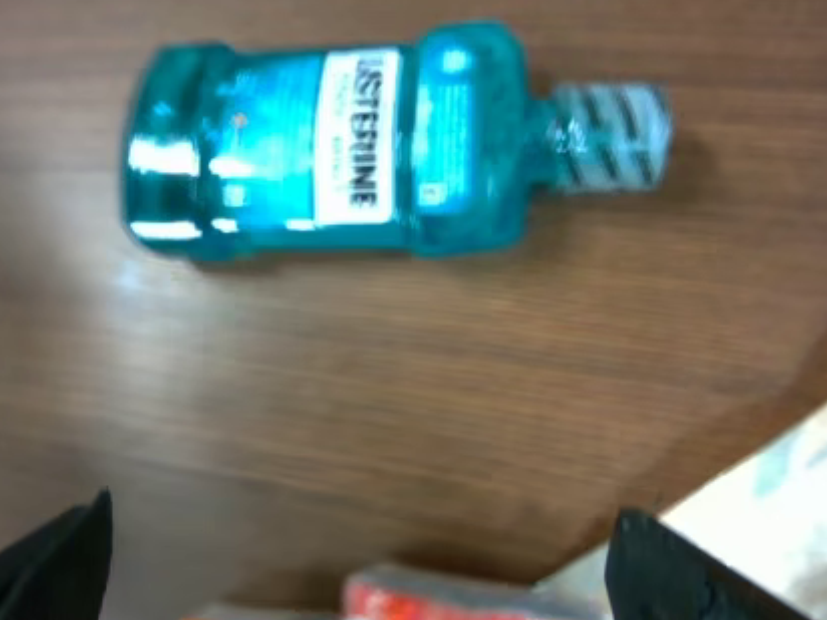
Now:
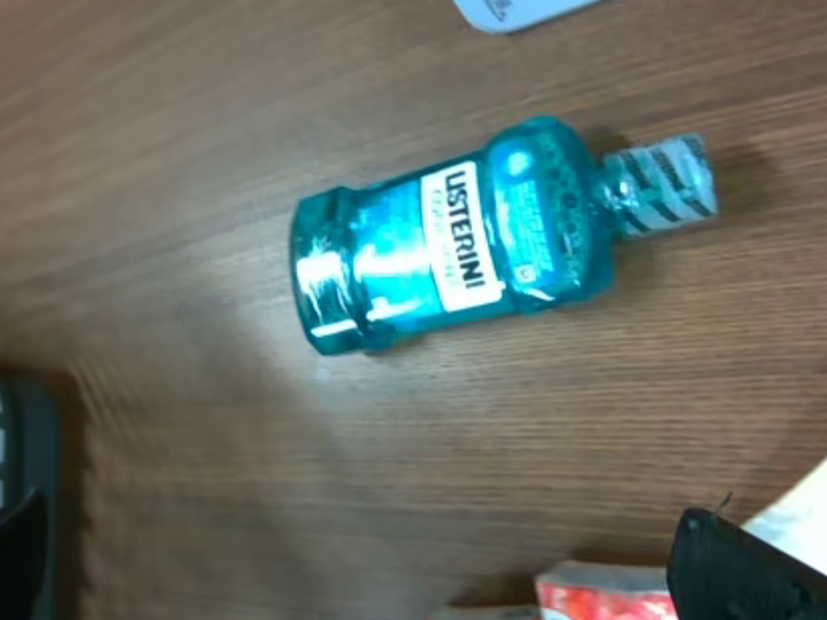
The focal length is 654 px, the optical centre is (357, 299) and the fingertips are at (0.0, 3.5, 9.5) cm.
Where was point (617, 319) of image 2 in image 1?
[509, 288]
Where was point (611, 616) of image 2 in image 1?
out of view
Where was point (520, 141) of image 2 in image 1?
[463, 39]
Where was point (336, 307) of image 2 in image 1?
[172, 190]
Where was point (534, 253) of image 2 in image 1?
[448, 172]
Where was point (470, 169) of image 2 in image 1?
[392, 59]
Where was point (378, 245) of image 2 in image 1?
[252, 120]
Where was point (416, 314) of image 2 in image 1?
[277, 218]
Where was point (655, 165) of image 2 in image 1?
[613, 105]
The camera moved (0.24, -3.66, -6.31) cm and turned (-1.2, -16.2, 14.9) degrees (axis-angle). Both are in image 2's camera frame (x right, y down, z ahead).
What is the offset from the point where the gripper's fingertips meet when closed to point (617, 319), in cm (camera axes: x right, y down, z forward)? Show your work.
In image 1: (509, 288)
Lens distortion: small
Corrected for the turn = (509, 288) rotated by (1.2, 16.2, -14.9) degrees = (711, 203)
Disparity in y = 203 - 319 = -116 px
Pixels from centre = 203 - 299 = -96 px
Depth = (focal length * move down - pixels from centre * move ahead) / disparity = (654 * (-3.66) - (-96) * (-6.31)) / (-116) = (-2393.64 - 605.76) / (-116) = -2999.4 / (-116) = 25.9 cm
Right of the camera = (x - centre x) * depth / focal length = (617 - 357) * 25.9 / 654 = 10.3 cm
Down from the camera = (y - centre y) * depth / focal length = (319 - 299) * 25.9 / 654 = 0.8 cm
From the fingertips = (right, down, depth) - fingertips = (10.3, 0.8, 25.9) - (0.0, 3.5, 9.5) = (10.3, -2.7, 16.4) cm
Is that point where the fingertips would close? no
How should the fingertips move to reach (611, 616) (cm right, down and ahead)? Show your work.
In image 1: out of view, so can't triangulate
Depth ≈ 21.7 cm
Right of the camera ≈ 8.5 cm
Down from the camera ≈ 10.7 cm
From the fingertips = (right, down, depth) - fingertips = (8.5, 10.7, 21.7) - (0.0, 3.5, 9.5) = (8.5, 7.2, 12.2) cm
Is that point where the fingertips would close? no
